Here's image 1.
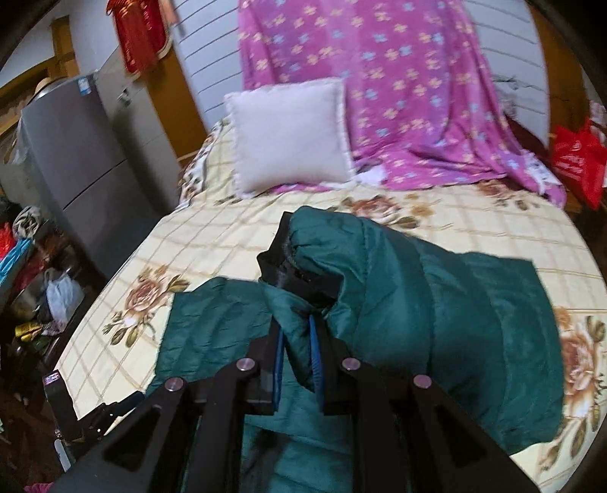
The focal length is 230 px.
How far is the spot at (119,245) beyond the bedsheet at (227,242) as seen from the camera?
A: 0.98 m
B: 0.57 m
B
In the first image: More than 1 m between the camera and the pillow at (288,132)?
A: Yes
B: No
B
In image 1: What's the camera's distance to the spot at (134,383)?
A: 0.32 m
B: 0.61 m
A
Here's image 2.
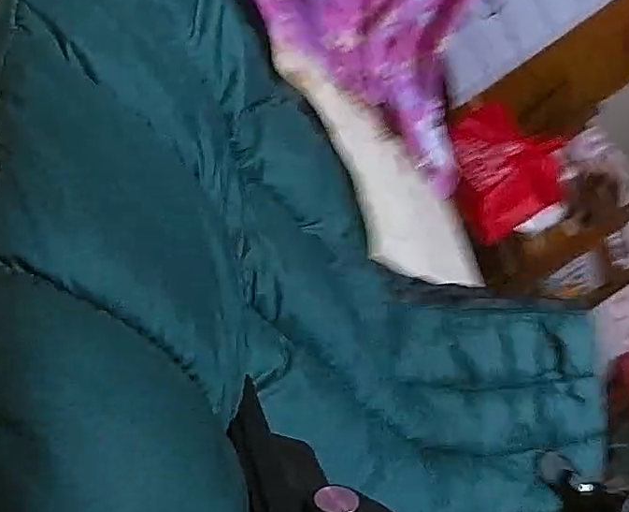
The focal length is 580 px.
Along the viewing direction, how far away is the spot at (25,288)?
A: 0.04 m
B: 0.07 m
B
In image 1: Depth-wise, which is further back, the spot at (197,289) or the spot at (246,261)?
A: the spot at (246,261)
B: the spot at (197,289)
A
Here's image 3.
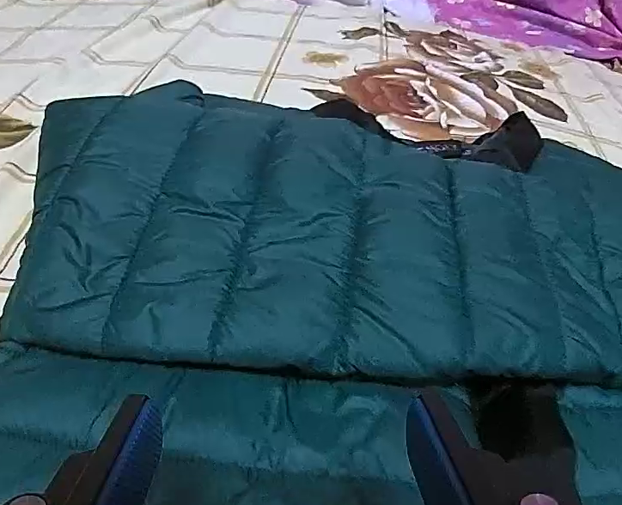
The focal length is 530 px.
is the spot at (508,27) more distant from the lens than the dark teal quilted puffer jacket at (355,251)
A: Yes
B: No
A
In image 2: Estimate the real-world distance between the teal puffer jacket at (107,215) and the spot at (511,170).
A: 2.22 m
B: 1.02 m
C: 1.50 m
C
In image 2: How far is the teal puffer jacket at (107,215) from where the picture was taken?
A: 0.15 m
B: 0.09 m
B
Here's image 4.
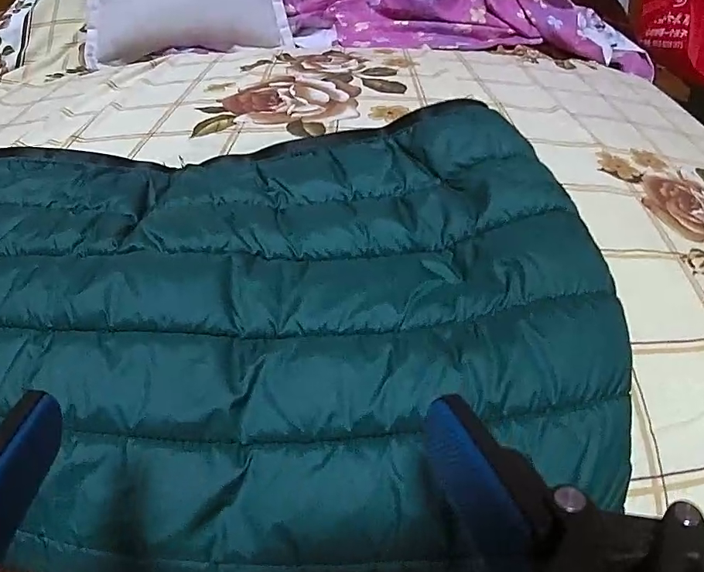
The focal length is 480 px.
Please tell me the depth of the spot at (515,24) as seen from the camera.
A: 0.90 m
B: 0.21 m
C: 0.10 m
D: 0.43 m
A
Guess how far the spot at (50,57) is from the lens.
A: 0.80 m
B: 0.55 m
A
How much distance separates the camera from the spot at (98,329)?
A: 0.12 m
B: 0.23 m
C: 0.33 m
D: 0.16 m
D
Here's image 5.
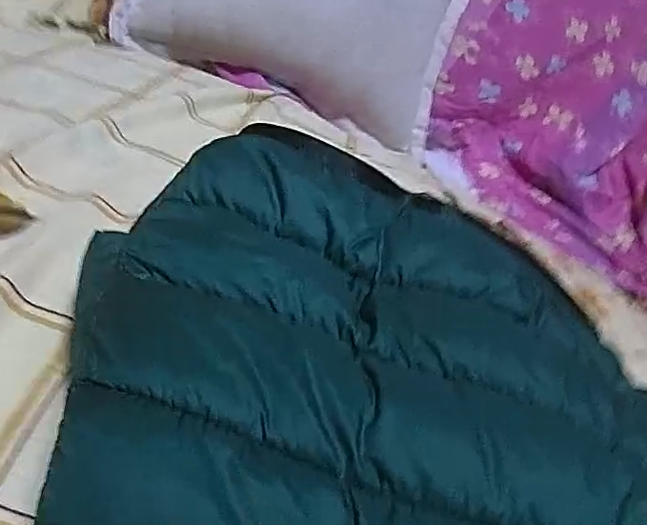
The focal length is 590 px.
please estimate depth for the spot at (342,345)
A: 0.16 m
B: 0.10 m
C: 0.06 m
A
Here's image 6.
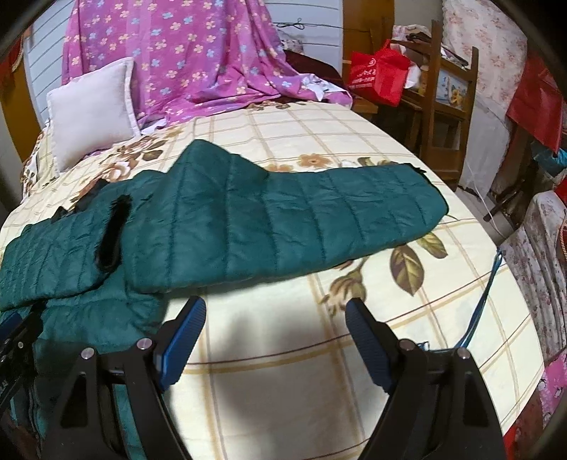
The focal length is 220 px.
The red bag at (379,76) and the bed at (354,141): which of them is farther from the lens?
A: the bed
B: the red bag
B
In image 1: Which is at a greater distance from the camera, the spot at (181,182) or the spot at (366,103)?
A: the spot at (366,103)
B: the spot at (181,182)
B
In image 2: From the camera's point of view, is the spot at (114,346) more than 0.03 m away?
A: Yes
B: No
A
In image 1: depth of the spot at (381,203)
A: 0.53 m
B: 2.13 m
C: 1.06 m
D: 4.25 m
A
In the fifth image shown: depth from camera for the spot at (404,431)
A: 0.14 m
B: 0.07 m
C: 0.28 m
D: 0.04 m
A
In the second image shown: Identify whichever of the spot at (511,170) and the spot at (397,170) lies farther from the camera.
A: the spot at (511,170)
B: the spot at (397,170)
A
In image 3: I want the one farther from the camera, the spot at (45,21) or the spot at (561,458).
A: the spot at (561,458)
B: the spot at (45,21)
B
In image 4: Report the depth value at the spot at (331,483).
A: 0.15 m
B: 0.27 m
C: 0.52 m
A
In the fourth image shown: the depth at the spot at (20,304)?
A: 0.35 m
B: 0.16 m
B
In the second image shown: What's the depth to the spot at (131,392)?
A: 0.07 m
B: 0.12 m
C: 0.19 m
A
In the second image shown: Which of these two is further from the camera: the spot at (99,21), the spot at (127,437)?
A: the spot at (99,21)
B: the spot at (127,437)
A
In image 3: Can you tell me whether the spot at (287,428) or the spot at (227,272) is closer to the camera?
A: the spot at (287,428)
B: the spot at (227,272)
A
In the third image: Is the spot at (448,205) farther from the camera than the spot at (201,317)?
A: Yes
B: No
A
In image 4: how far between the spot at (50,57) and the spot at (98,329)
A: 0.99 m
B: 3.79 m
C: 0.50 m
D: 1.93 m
A
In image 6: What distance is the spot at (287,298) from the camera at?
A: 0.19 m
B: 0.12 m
A
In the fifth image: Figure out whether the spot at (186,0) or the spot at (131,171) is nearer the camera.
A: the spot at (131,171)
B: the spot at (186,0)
A
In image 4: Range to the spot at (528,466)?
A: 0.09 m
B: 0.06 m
A
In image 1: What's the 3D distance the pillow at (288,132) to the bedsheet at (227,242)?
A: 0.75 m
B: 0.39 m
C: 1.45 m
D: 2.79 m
B
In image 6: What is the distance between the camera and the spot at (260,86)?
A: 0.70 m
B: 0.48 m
A
